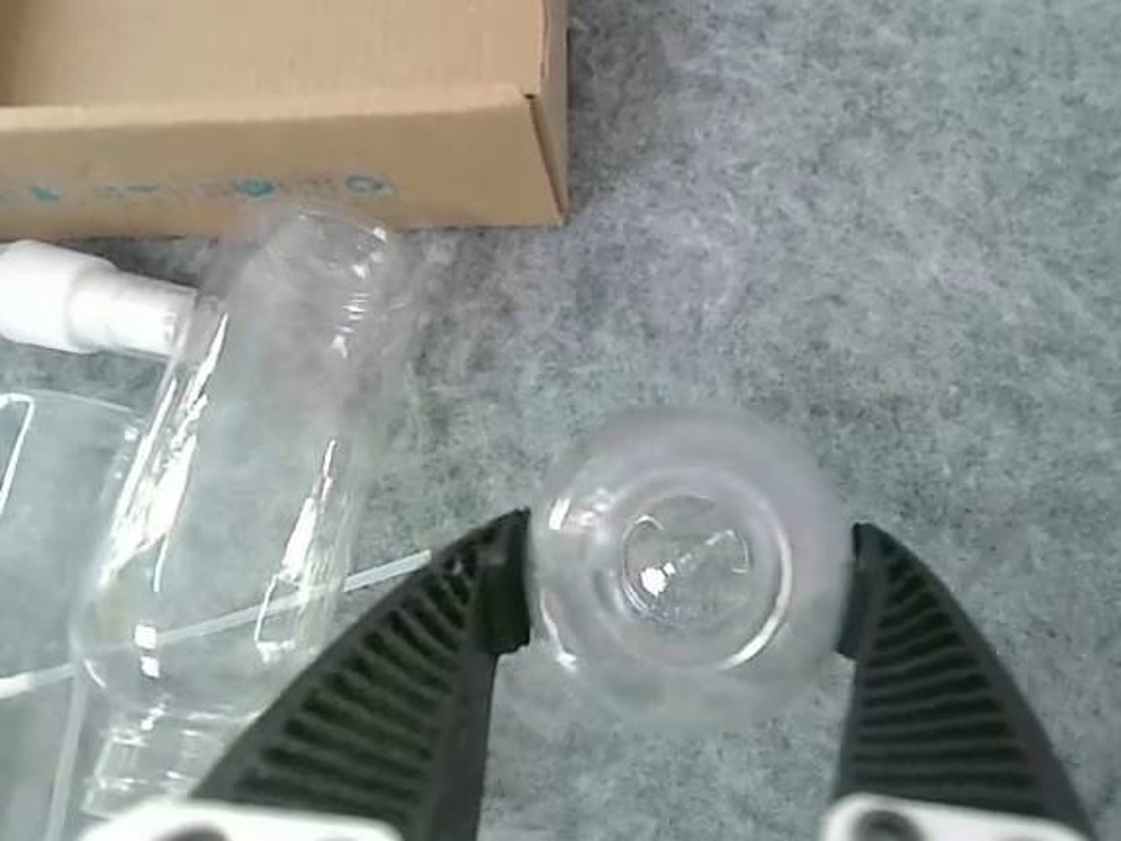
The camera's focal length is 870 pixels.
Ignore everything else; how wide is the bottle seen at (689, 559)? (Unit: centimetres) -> 4.5 cm.
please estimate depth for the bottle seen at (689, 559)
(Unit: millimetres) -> 124 mm.
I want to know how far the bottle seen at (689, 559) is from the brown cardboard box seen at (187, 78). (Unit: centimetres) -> 18.8 cm.
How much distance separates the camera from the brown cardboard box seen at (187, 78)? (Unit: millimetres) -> 222 mm.
